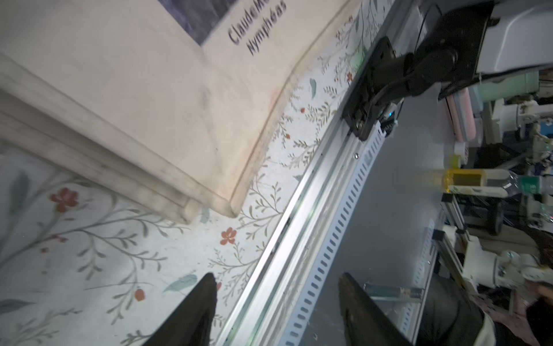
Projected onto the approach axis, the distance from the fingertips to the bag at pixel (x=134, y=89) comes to 69 mm.
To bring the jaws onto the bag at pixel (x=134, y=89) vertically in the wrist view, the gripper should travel 76 mm up.
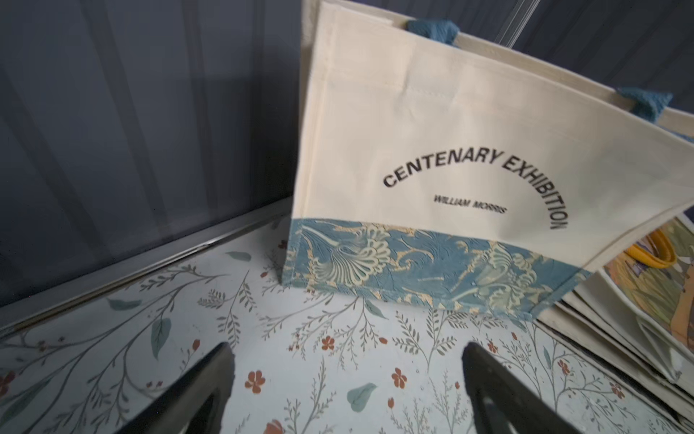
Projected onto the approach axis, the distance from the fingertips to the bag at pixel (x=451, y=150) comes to 105 mm.
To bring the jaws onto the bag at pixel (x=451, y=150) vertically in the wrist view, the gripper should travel 51 mm up.
